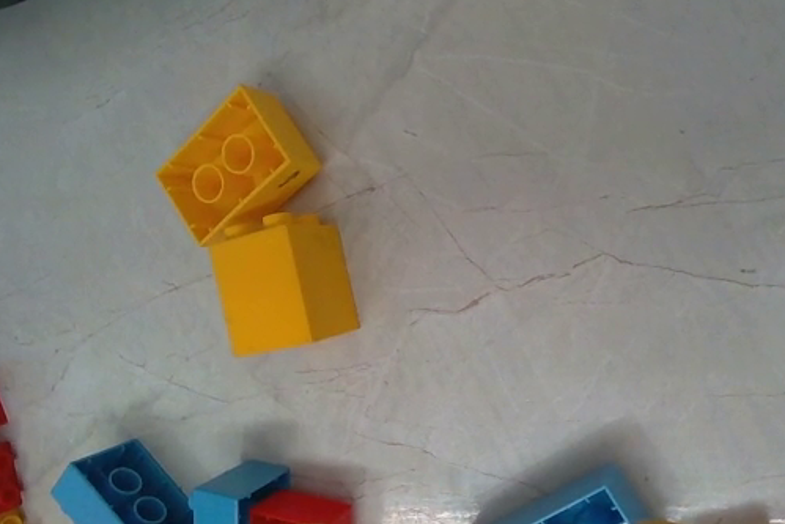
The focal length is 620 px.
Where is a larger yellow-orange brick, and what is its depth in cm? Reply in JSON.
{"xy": [282, 279], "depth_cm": 19.5}
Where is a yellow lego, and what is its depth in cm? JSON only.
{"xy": [244, 164], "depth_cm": 20.9}
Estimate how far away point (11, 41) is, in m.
0.26
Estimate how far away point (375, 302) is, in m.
0.22
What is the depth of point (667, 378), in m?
0.19
